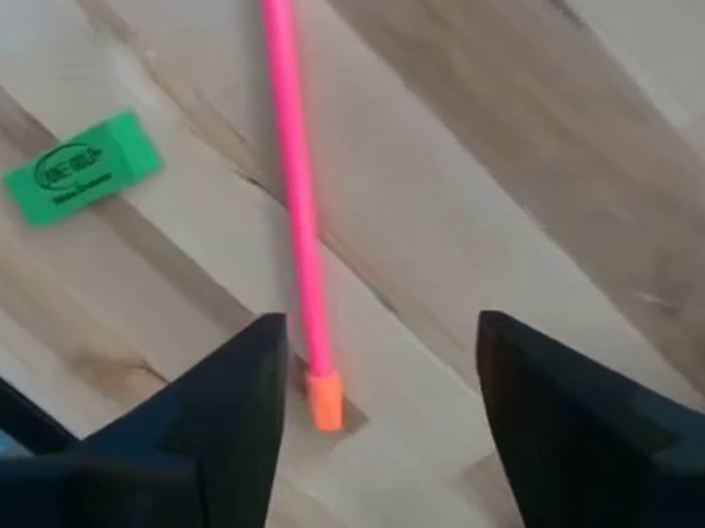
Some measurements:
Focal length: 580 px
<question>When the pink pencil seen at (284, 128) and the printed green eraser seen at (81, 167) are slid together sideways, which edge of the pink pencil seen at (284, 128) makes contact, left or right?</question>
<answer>left</answer>
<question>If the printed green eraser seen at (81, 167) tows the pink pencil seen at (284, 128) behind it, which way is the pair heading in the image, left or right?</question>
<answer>left</answer>
